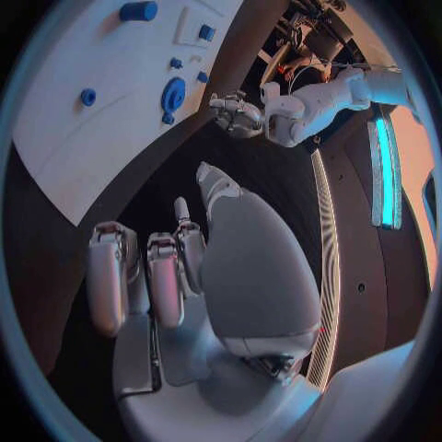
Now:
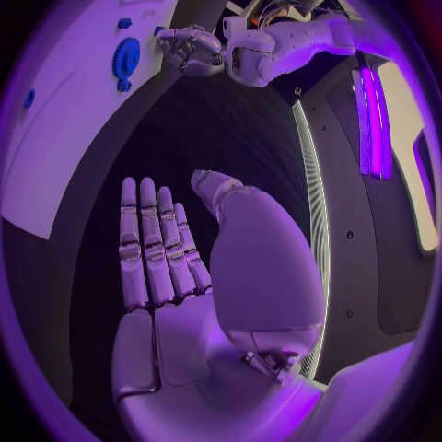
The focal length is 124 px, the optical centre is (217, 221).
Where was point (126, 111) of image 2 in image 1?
[166, 140]
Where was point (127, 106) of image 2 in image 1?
[167, 136]
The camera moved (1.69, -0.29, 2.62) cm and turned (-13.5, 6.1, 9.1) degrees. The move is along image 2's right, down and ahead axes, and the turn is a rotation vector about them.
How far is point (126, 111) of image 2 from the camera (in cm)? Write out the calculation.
Match in image 1: (166, 140)
Lens distortion: too large to triangulate
Estimated depth ~ 19.8 cm
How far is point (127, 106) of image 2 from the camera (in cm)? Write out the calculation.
Match in image 1: (167, 136)
Lens distortion: too large to triangulate
Estimated depth ~ 19.1 cm
